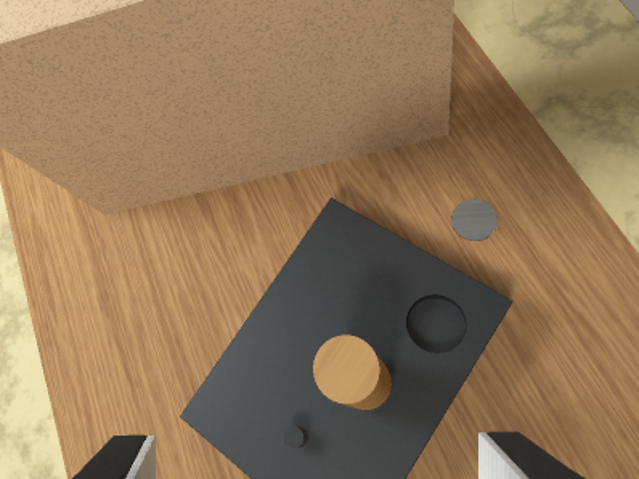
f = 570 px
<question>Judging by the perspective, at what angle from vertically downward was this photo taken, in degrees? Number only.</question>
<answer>21</answer>
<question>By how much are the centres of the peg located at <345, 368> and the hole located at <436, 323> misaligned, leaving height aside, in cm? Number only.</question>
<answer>4.5</answer>
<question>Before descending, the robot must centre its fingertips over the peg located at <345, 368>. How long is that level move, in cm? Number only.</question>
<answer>3.2</answer>
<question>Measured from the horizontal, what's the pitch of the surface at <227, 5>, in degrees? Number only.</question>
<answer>90</answer>
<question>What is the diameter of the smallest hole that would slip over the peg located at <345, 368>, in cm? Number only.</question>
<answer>2.6</answer>
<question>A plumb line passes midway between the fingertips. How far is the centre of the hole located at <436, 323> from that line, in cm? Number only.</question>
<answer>6.5</answer>
